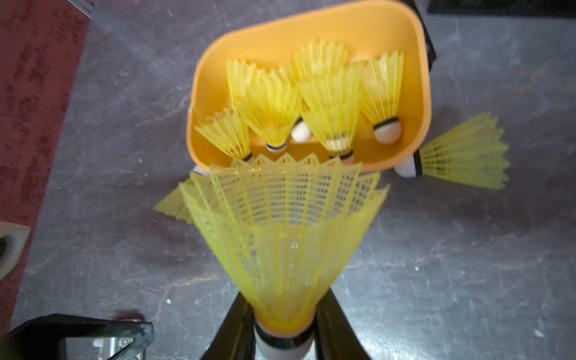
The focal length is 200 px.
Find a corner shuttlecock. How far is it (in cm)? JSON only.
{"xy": [223, 128], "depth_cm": 21.6}
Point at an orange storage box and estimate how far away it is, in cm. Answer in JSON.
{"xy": [376, 26], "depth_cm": 21.4}
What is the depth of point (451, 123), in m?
0.219
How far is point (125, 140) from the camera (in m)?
0.359
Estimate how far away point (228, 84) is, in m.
0.264
